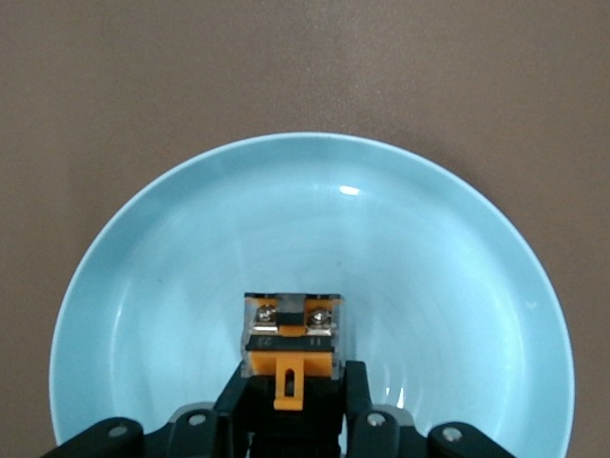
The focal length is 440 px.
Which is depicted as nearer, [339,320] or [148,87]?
[339,320]

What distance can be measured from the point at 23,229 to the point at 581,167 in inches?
8.53

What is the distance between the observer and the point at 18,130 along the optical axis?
0.568 feet

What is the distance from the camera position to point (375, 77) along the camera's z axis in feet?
0.53

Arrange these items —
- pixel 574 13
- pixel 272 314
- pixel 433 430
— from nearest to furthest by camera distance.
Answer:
pixel 433 430 < pixel 272 314 < pixel 574 13

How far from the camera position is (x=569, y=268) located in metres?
0.16

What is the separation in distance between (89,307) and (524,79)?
181 mm

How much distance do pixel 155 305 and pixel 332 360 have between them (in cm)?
7.8

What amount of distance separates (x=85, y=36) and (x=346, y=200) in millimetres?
116

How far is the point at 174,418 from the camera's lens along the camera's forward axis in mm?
122

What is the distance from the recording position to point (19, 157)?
0.17 metres

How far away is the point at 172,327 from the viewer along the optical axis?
0.17 meters

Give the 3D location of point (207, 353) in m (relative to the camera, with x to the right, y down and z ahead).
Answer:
(-0.038, 0.048, 0.170)

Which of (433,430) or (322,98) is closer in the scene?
(433,430)

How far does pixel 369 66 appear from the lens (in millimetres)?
163

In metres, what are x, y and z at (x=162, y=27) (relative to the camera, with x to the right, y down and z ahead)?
(-0.053, -0.075, 0.167)

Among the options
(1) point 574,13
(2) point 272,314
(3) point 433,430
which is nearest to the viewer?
(3) point 433,430

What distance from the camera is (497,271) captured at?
154 mm

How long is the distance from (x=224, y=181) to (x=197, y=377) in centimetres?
7.7

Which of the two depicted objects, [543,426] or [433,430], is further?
[543,426]

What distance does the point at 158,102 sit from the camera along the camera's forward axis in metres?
0.17

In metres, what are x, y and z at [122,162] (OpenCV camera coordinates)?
(-0.070, -0.026, 0.171)

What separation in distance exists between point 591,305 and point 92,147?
20.3cm
